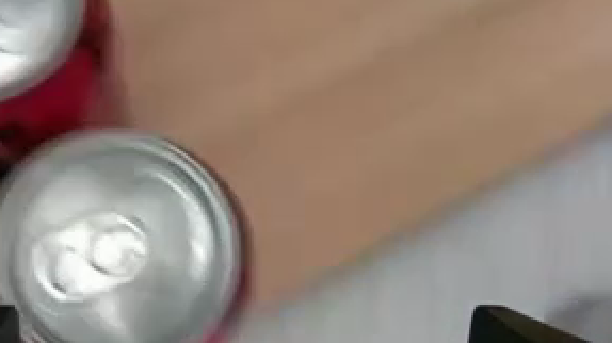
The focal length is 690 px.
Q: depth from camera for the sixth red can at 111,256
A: Its depth is about 142 mm.
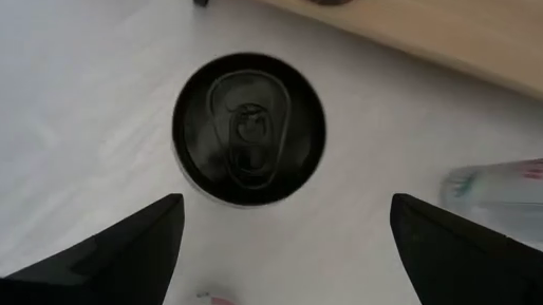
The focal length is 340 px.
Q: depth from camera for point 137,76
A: Its depth is about 265 mm.
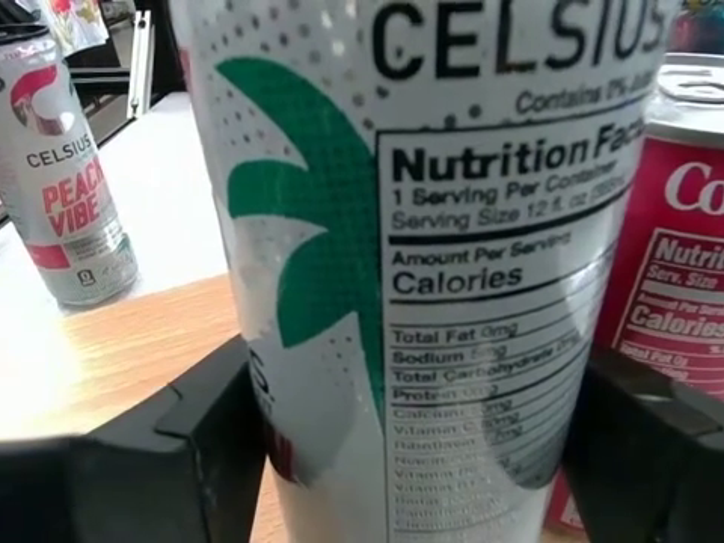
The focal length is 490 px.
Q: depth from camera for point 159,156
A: Its depth is about 511 mm.
